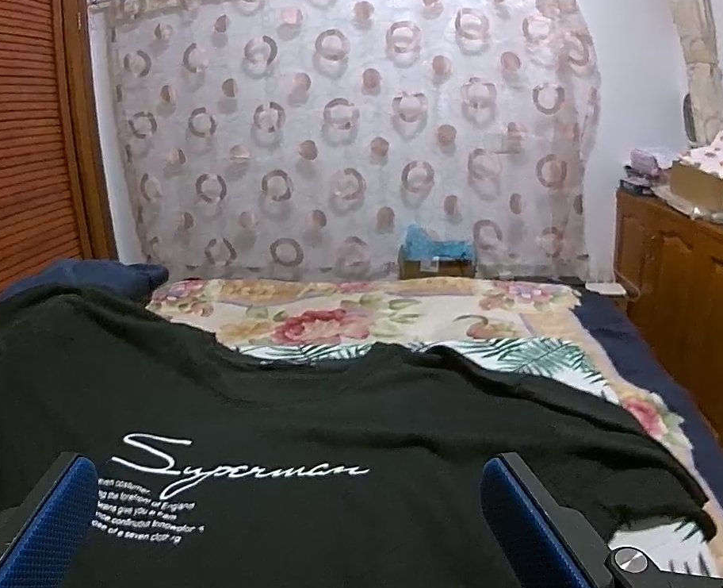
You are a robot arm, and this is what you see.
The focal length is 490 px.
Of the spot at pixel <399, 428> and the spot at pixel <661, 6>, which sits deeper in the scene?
the spot at pixel <661, 6>

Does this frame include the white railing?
no

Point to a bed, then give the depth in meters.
<452, 319>, 1.45 metres

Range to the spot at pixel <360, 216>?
2.36 metres

